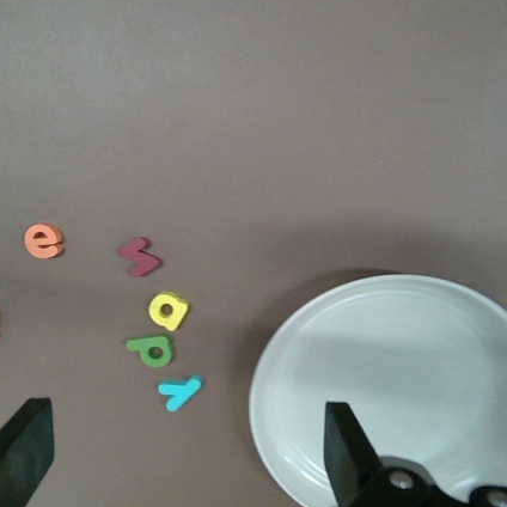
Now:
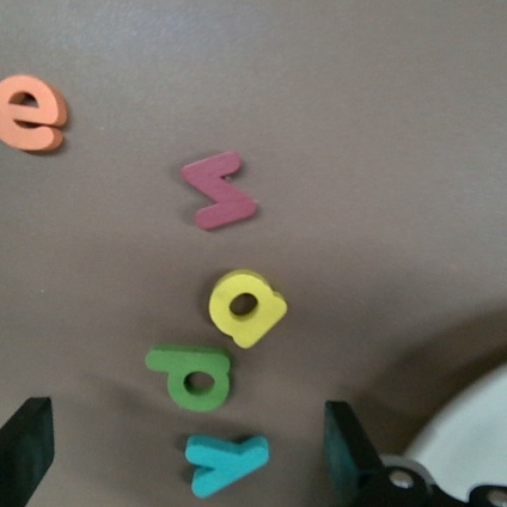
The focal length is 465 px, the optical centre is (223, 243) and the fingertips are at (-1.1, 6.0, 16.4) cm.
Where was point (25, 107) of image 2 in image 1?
[41, 238]
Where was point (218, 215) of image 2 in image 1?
[144, 268]
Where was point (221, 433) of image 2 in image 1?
[175, 376]
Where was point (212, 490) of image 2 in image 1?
[177, 406]
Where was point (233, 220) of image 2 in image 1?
[152, 269]
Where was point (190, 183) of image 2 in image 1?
[126, 256]
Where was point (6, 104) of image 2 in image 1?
[32, 239]
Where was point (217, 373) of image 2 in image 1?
[162, 346]
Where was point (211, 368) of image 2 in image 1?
[159, 344]
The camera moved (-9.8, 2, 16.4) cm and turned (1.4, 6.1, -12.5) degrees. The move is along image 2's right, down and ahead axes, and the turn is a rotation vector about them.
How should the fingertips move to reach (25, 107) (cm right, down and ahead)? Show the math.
Same point in image 1: (41, 238)
Lens distortion: small
With the camera's turn undone = (41, 238) rotated by (-1.4, -6.1, 12.5) degrees = (-14, 203)
Disparity in y = 203 - 107 = 96 px
Pixels from centre = 203 - 243 = -40 px
Depth = (focal length · move down - pixels from centre · move ahead) / disparity = (465 · 2 - (-40) · 16.4) / 96 = (930 - (-656)) / 96 = 1586 / 96 = 16.5 cm
Right of the camera = (x - centre x) · depth / focal length = (25 - 223) · 16.5 / 465 = -7.0 cm
Down from the camera = (y - centre y) · depth / focal length = (107 - 243) · 16.5 / 465 = -4.8 cm
From the fingertips = (right, down, depth) - fingertips = (-7.0, -4.8, 16.5) - (-1.1, 6.0, 16.4) = (-5.9, -10.8, 0.1) cm
If I closed now, would that point be between the fingertips? no
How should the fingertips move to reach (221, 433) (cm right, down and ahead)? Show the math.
Same point in image 1: (175, 376)
Lens distortion: small
With the camera's turn undone = (175, 376) rotated by (-1.4, -6.1, 12.5) degrees = (94, 372)
Disparity in x = 94 - 221 = -127 px
Pixels from centre = 94 - 223 = -129 px
Depth = (focal length · move right - pixels from centre · move ahead) / disparity = (465 · (-9.8) - (-129) · 16.4) / (-127) = (-4557 - (-2115.6)) / (-127) = -2441.4 / (-127) = 19.2 cm
Right of the camera = (x - centre x) · depth / focal length = (221 - 223) · 19.2 / 465 = -0.1 cm
Down from the camera = (y - centre y) · depth / focal length = (433 - 243) · 19.2 / 465 = 7.8 cm
From the fingertips = (right, down, depth) - fingertips = (-0.1, 7.8, 19.2) - (-1.1, 6.0, 16.4) = (1.0, 1.8, 2.8) cm
If I closed now, would that point be between the fingertips? no
